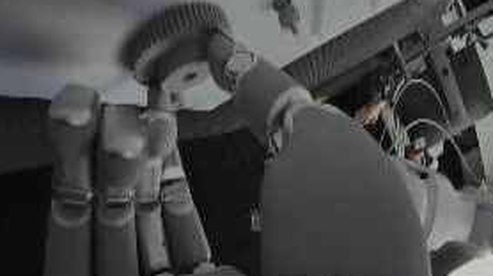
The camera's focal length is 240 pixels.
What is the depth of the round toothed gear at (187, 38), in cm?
12.2
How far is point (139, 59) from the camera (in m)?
0.117
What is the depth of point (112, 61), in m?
0.123
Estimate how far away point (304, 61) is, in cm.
32.4
